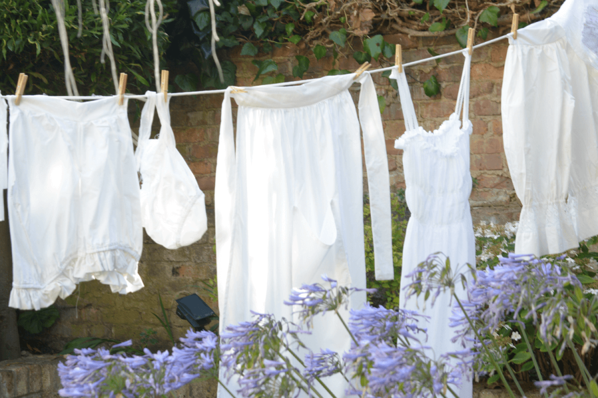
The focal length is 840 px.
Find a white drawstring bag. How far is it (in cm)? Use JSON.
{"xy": [167, 183], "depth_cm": 217.6}
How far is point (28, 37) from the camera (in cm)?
260.9
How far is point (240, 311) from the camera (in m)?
2.213
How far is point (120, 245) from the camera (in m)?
2.148
